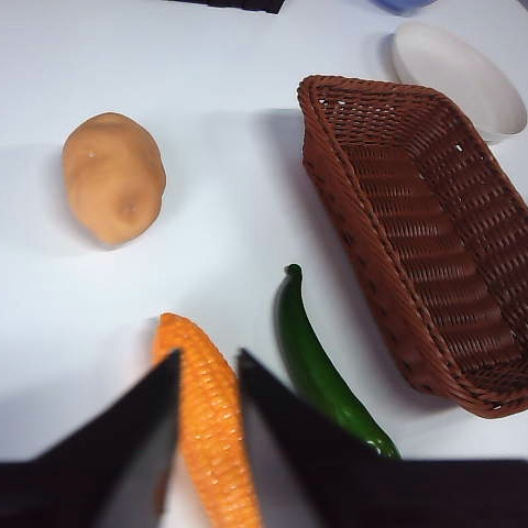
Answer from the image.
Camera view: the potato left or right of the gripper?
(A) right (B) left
B
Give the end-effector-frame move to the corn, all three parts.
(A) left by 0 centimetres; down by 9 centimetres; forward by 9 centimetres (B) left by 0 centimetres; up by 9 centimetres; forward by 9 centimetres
A
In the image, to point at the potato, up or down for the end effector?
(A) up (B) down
A
